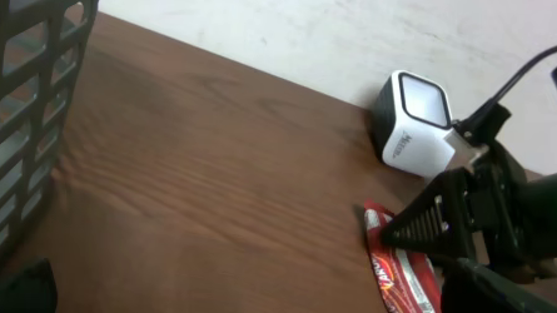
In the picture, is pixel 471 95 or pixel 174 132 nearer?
pixel 174 132

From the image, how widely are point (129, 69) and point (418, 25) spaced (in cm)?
38.9

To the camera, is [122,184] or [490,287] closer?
[490,287]

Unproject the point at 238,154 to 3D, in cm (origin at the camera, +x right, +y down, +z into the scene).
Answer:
(-4.2, -0.2, 41.6)

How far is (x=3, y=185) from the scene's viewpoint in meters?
0.177

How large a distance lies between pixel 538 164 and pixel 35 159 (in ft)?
2.425

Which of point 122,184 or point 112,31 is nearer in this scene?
point 122,184

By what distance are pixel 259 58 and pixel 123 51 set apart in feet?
0.644

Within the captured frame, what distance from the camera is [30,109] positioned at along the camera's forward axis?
158mm

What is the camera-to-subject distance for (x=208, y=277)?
0.948 feet

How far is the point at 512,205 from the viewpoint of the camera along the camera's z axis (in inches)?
12.13

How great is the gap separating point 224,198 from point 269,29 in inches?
11.94

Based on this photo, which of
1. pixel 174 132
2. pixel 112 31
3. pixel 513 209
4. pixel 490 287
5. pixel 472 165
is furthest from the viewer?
pixel 112 31

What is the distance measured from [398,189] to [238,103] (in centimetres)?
21.6

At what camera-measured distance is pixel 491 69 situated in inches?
23.67

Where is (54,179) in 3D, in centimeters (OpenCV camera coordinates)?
(-17.1, 1.8, 29.8)

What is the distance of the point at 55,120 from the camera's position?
19.9cm

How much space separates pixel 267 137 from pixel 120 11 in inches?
11.54

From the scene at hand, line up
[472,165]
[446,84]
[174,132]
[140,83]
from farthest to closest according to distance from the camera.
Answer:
[446,84]
[140,83]
[174,132]
[472,165]

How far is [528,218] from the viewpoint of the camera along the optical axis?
11.83 inches

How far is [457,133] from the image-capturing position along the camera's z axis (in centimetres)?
36.5

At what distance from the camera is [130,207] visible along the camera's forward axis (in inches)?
12.13

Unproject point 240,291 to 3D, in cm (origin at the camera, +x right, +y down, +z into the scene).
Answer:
(-2.7, 9.5, 29.2)
